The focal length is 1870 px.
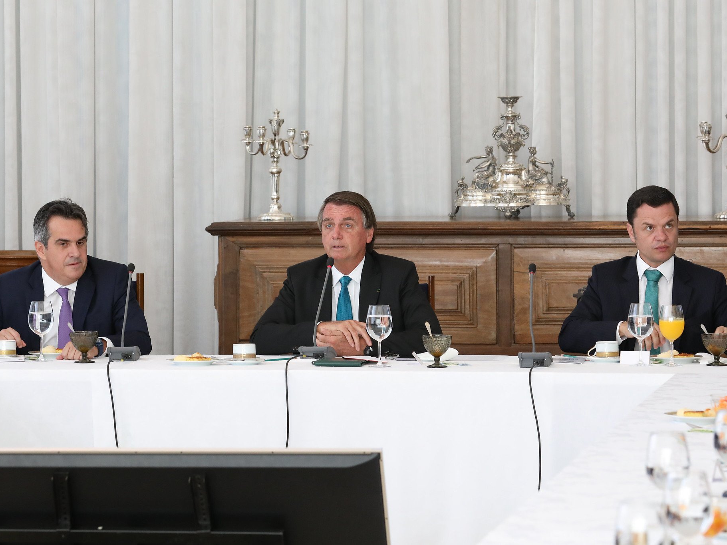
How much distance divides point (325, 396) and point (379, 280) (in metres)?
1.57

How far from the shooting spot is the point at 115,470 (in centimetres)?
238

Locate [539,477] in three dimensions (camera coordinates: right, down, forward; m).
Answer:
(0.45, 0.52, 4.74)

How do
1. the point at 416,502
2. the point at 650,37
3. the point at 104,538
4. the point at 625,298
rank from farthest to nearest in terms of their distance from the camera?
the point at 650,37
the point at 625,298
the point at 416,502
the point at 104,538

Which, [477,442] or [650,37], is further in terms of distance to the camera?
[650,37]

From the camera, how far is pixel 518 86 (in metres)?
10.3

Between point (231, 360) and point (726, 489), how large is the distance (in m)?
3.32

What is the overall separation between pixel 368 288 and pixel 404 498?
5.88 ft

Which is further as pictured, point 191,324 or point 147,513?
point 191,324

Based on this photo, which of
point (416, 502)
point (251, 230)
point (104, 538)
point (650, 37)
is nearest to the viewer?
point (104, 538)

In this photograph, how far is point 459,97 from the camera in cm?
1039

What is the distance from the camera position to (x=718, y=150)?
32.2ft

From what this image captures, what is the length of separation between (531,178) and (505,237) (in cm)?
107

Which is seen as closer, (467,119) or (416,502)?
(416,502)

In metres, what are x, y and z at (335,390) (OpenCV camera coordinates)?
(-0.07, 0.31, 4.97)

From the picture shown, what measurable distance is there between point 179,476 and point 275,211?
676 cm

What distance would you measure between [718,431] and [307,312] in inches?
173

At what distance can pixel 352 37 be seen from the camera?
10.3 metres

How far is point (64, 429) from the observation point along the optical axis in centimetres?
516

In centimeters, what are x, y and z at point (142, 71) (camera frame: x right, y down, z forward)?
(-124, -113, 1048)

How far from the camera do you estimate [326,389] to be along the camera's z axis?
499 cm

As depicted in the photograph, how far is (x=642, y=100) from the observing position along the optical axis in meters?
9.96

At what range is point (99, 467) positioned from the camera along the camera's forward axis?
2382mm
